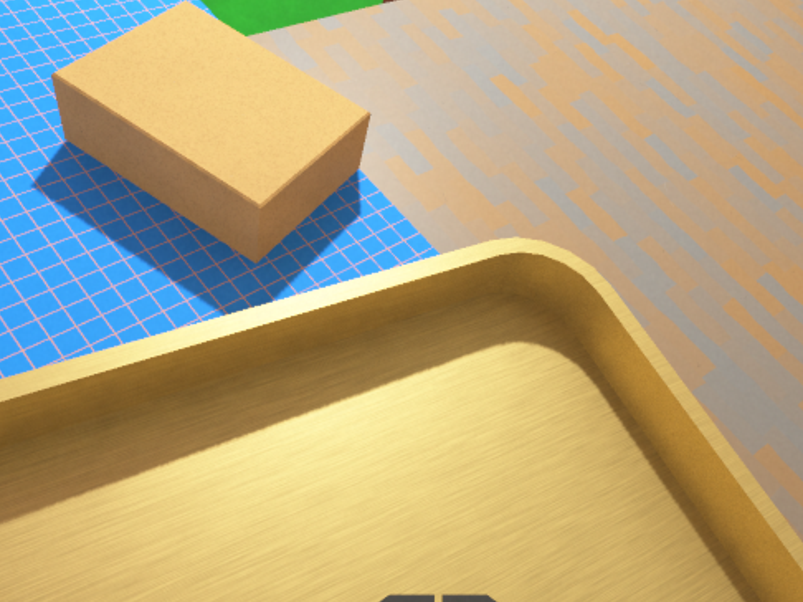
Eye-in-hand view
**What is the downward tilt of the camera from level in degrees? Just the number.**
52

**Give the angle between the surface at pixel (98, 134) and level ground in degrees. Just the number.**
90

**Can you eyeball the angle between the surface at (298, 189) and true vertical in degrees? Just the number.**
0

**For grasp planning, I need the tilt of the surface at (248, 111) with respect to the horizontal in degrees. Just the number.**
0

